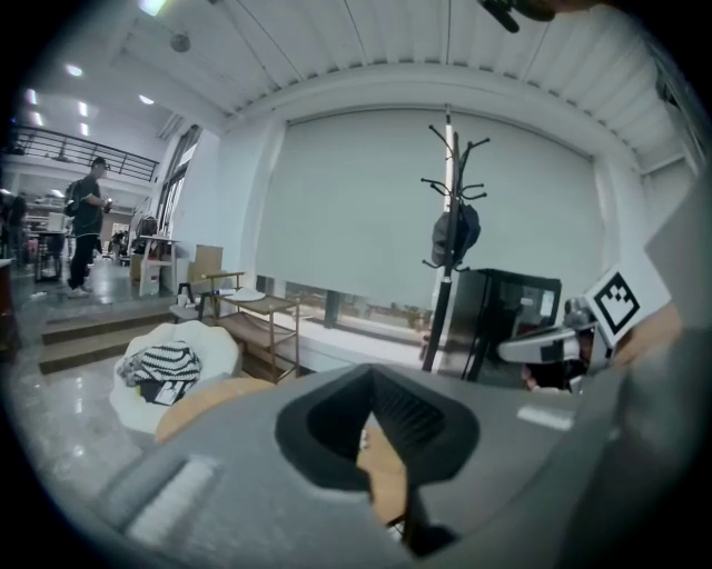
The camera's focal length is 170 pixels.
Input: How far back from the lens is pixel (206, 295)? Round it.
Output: 101 cm
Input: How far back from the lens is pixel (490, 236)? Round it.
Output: 103 cm
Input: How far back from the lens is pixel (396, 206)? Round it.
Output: 119 cm
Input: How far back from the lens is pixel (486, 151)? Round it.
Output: 97 cm
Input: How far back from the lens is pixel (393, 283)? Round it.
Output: 123 cm
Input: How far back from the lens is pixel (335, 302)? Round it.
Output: 140 cm
